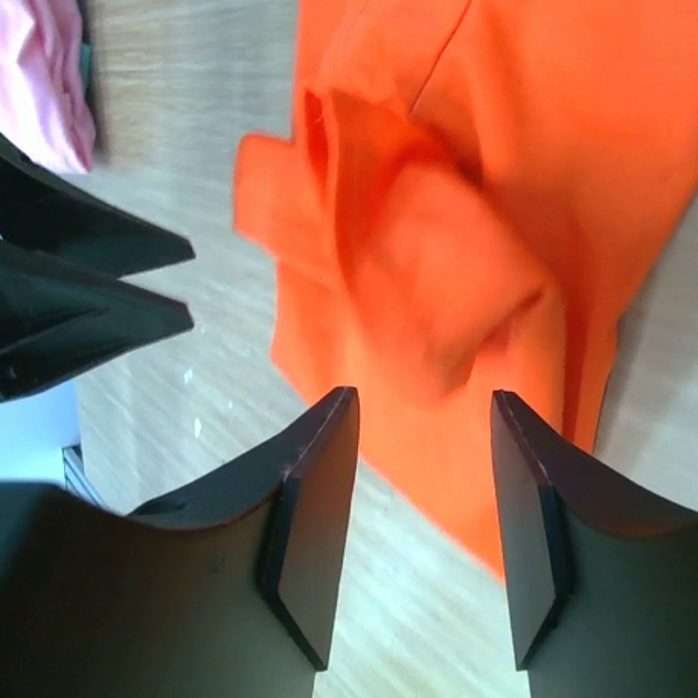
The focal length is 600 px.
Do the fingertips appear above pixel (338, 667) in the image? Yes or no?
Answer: Yes
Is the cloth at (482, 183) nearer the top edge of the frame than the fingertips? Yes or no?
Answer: Yes
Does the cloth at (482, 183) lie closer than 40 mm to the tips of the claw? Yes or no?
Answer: No
